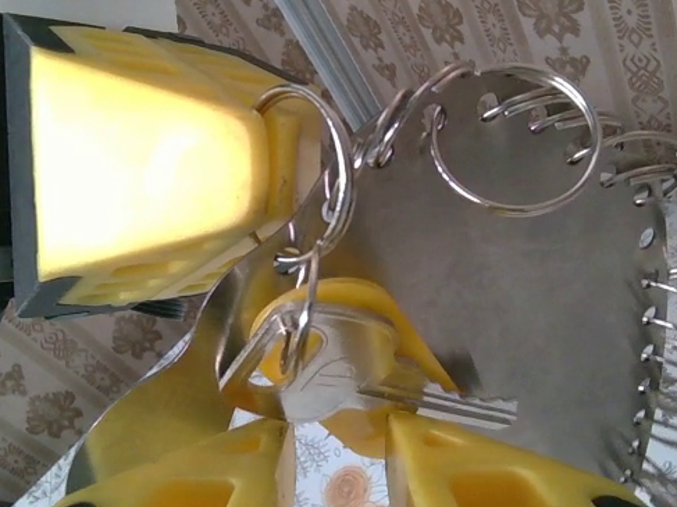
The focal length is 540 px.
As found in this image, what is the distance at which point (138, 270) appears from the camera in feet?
0.277

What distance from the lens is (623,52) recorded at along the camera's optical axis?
1.524 feet

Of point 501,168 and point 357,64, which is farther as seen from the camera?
point 357,64

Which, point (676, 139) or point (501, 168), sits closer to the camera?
point (501, 168)

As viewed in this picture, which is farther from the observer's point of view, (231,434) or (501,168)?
(501,168)

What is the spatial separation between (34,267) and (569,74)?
55.0cm

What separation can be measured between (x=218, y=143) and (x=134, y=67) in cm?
2.2

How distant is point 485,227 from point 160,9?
0.103 m

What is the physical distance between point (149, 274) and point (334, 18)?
2.390ft

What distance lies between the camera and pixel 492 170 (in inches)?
4.47

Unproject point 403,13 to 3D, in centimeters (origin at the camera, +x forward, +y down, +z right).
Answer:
(62.8, -28.4, 7.7)

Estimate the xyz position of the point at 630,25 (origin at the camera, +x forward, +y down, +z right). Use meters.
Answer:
(0.441, -0.189, 0.242)

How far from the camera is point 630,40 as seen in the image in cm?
45.3

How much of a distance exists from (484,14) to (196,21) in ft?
1.175

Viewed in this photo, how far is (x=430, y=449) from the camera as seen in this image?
0.251 ft

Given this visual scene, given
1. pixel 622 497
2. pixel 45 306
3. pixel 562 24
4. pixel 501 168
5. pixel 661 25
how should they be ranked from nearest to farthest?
pixel 622 497, pixel 45 306, pixel 501 168, pixel 661 25, pixel 562 24

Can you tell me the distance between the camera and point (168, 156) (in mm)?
72

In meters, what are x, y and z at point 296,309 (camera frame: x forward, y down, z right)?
(0.082, 0.008, -0.006)

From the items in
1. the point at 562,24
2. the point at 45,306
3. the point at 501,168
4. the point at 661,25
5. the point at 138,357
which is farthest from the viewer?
the point at 138,357

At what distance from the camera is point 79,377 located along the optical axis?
28.02 inches

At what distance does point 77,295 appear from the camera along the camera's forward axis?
0.089m

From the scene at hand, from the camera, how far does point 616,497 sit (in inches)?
2.53
